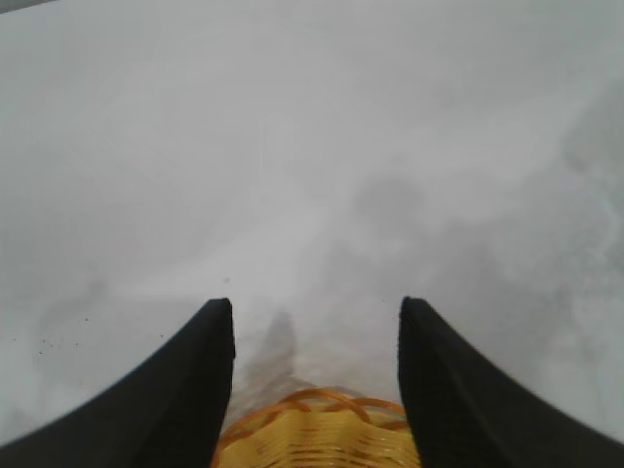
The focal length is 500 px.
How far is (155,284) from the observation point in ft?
0.850

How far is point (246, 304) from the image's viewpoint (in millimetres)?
265

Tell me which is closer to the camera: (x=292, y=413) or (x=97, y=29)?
(x=292, y=413)

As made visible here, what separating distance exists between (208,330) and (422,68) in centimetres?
27.8

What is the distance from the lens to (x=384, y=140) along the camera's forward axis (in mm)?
311

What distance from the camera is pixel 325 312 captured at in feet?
0.892

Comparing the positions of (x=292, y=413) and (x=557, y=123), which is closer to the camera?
(x=292, y=413)

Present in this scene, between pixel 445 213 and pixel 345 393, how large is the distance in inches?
4.73

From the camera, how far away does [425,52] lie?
338 millimetres

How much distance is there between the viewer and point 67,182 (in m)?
0.265

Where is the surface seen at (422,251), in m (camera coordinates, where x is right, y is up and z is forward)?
(0.061, -0.017, 0.293)

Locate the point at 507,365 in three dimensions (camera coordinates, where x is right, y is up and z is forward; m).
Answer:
(0.104, -0.080, 0.280)

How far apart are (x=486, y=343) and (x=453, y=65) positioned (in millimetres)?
182

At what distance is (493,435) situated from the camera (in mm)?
73

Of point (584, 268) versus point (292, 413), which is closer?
point (292, 413)

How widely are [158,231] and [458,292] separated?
0.557 ft

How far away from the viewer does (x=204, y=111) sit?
0.293 metres

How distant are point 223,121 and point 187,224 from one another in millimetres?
66

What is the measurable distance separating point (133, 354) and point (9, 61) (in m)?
0.175

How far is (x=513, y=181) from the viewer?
318 millimetres

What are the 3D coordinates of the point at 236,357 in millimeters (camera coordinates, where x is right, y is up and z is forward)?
(-42, -69, 256)

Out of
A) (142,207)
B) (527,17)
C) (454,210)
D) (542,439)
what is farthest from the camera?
(527,17)

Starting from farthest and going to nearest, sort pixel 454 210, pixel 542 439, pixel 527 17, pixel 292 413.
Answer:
pixel 527 17 → pixel 454 210 → pixel 292 413 → pixel 542 439
